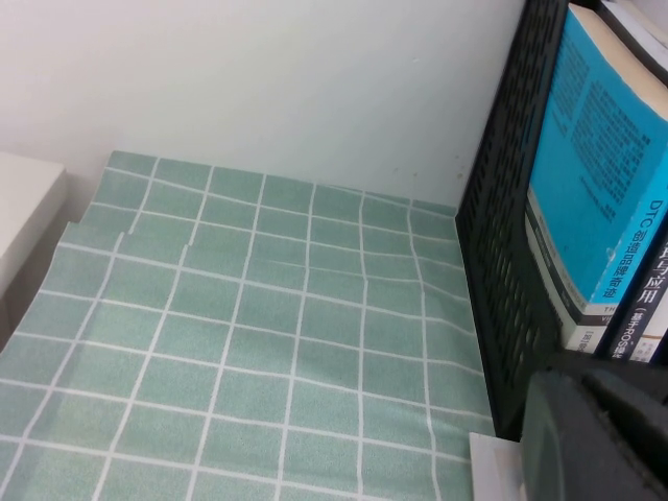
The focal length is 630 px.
Along the viewing direction, how far away is the surface at column 139, row 138 (inches)? Reply in plain English.
The estimated depth of the surface at column 139, row 138 from the camera is 25.4 inches.
How far is the surface at column 458, row 32 from me, looking through this camera (inches)? Reply in plain English.
The surface at column 458, row 32 lies at roughly 22.7 inches from the camera.
how far between the surface at column 134, row 323 and the surface at column 458, row 32
[inches] Reply in plain English.
In the real scene, the surface at column 134, row 323 and the surface at column 458, row 32 are separated by 14.8 inches, point to point.
How far from the surface at column 139, row 138 is the surface at column 363, row 167 (inches)? Reply in plain English.
The direct distance between the surface at column 363, row 167 and the surface at column 139, row 138 works out to 9.1 inches.
Let me know the depth of the surface at column 503, row 80. [inches] Reply in plain English.
The camera sees the surface at column 503, row 80 at a depth of 23.0 inches.
Is the surface at column 87, row 115 more remote from the camera than the surface at column 134, row 323?
yes
What distance separates the surface at column 363, row 167 from the camera (inches)? Reply in plain English.
The distance from the camera to the surface at column 363, row 167 comes out to 26.5 inches.
Find the depth of the surface at column 539, row 82. [inches] Reply in plain English.
From the viewpoint of this photo, the surface at column 539, row 82 is 18.9 inches away.
